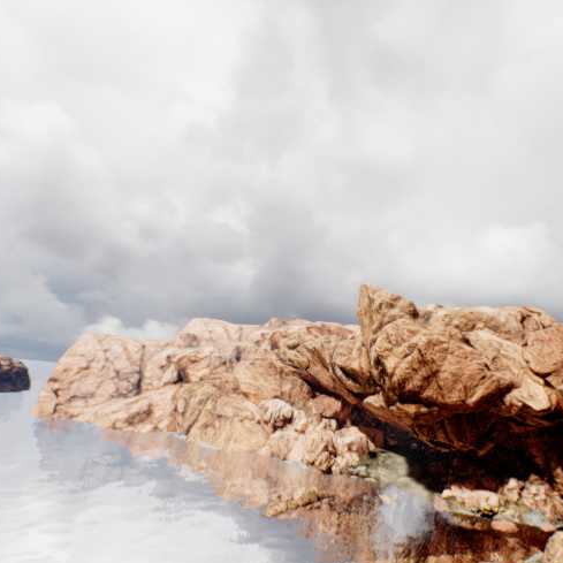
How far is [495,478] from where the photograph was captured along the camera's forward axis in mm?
69402

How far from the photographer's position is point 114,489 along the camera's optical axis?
61.8 meters

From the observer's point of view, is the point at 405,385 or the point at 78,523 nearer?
the point at 78,523

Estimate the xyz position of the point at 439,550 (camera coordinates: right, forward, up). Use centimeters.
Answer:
(2299, 4833, -3945)

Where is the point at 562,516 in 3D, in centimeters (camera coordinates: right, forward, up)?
(5485, 6321, -4611)

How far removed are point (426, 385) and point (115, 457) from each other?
67.1 m

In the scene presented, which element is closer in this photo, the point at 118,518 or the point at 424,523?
the point at 118,518

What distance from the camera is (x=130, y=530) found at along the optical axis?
158ft

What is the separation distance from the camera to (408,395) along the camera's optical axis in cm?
6457

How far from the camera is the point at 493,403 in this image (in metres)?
63.4

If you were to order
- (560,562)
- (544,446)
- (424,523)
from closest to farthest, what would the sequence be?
1. (560,562)
2. (424,523)
3. (544,446)

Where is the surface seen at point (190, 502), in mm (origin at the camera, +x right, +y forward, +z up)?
(-14658, 58892, -36650)

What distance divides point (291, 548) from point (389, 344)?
37.1 m

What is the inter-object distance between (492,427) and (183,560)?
58669 millimetres

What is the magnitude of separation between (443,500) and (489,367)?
1138 inches

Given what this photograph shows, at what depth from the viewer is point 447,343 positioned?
64289 mm

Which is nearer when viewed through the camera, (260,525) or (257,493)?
(260,525)

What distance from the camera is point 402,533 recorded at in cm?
5306

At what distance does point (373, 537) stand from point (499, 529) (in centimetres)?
2553

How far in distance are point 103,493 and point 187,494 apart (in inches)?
515

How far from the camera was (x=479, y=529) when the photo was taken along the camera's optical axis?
5717 centimetres

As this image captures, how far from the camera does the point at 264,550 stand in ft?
148

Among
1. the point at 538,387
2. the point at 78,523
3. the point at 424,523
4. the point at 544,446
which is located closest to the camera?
the point at 78,523
